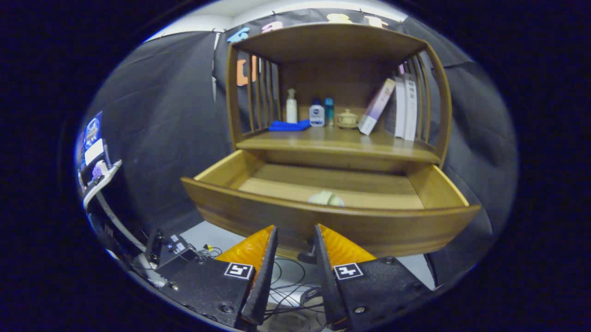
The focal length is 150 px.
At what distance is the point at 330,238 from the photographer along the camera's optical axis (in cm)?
11.2

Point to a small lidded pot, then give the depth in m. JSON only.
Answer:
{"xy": [346, 119], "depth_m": 0.513}

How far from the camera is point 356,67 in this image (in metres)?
0.448

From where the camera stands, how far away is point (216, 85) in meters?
0.903

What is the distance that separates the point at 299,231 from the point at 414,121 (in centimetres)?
48.5

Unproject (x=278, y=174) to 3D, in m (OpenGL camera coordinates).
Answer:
(-0.066, -0.022, -0.462)

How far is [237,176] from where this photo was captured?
38.4 cm

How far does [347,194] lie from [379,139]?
0.684 ft

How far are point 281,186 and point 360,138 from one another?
0.890ft

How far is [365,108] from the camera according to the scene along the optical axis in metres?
0.538

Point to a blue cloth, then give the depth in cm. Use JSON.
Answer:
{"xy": [290, 125], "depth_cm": 52.8}

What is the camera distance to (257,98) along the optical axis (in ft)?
1.470

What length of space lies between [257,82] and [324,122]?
0.330 metres

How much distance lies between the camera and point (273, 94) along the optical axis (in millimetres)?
536

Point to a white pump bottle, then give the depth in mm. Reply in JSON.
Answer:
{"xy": [292, 107], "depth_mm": 582}

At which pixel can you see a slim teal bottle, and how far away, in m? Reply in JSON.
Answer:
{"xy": [328, 111], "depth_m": 0.562}

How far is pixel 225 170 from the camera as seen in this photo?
1.099ft

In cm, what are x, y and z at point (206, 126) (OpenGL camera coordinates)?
(-74.2, 38.4, -97.0)

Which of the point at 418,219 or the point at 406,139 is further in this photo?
the point at 406,139

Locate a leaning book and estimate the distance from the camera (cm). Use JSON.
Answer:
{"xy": [376, 112], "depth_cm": 39.1}

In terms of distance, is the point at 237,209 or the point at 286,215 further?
the point at 237,209

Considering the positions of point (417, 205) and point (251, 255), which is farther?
point (417, 205)

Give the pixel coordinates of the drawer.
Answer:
(322, 221)
